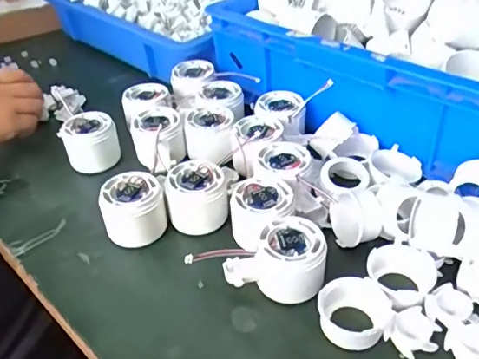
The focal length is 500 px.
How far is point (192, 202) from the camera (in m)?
0.465
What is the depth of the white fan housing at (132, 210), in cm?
48.0
